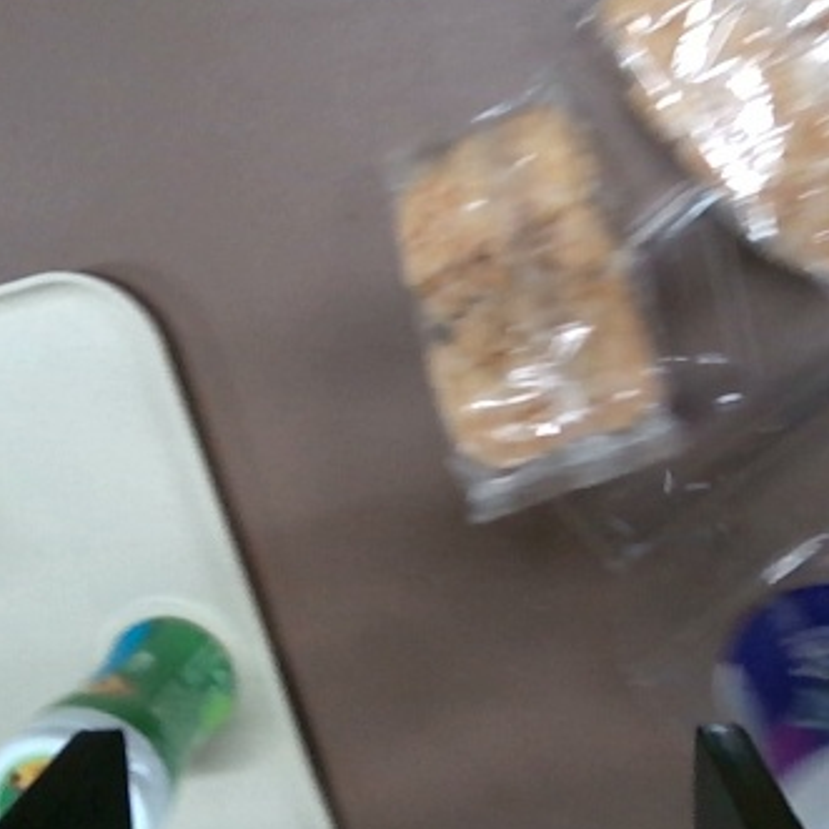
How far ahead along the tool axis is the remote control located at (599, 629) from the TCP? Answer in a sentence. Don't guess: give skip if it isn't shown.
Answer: skip
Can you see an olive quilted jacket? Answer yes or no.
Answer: no
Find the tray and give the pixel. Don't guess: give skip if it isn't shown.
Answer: (21, 429)
